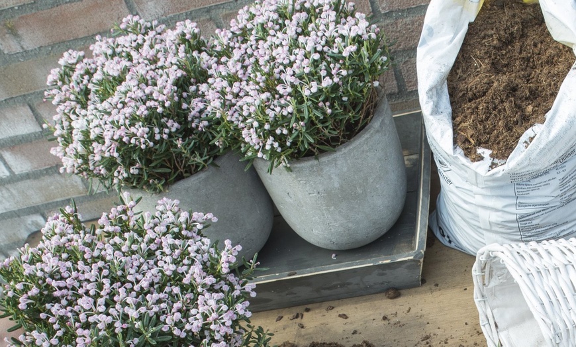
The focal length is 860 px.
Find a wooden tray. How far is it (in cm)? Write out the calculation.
Position in the image: (359, 264)
Edges: (252, 310), (429, 187)
Span in the image = √((429 − 252)² + (310 − 187)²) = 216 px
Real span ≈ 29.7 cm
Depth = focal length × real span / span in the image = 860 × 29.7 / 216 = 118.2 cm
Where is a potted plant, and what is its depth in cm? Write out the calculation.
Position in the image: (154, 127)
Edges: (81, 51), (263, 242)
Span in the image = √((263 − 81)² + (242 − 51)²) = 264 px
Real span ≈ 34.6 cm
Depth = focal length × real span / span in the image = 860 × 34.6 / 264 = 112.7 cm
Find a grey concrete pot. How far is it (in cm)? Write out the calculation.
Position in the image: (344, 188)
Edges: (286, 221), (401, 155)
Span in the image = √((401 − 286)² + (221 − 155)²) = 133 px
Real span ≈ 17.3 cm
Depth = focal length × real span / span in the image = 860 × 17.3 / 133 = 111.9 cm
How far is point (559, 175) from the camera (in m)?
1.046
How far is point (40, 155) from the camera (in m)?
1.451
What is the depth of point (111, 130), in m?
1.060
